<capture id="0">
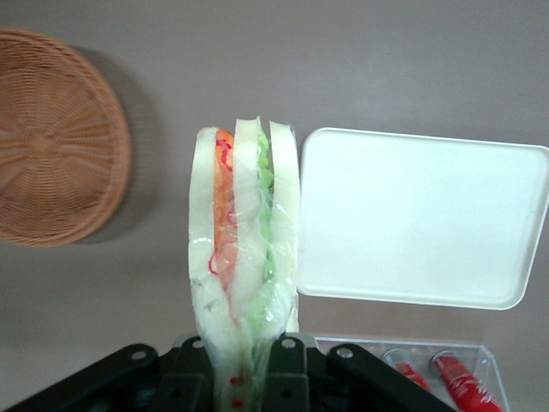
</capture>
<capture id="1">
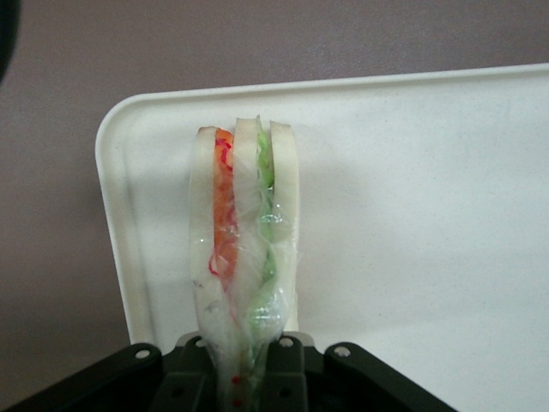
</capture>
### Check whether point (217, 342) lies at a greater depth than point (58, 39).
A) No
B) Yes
A

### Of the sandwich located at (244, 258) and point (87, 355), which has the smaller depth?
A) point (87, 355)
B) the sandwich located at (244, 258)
B

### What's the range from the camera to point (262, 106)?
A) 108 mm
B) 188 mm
B

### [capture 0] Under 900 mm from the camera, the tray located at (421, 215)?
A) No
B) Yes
B

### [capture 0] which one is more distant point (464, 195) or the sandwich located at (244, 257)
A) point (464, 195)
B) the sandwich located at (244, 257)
A

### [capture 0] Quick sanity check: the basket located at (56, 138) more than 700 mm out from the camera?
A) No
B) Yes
A

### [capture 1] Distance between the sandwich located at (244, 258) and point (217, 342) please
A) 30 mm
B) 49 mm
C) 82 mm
A

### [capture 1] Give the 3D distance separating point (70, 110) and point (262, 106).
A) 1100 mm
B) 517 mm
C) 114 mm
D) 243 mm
C

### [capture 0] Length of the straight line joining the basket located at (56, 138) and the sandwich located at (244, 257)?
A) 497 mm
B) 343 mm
A

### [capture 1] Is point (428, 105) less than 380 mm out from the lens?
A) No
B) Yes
B

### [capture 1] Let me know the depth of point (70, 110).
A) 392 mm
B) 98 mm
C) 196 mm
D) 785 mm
C

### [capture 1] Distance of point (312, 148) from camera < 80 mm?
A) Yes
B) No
B

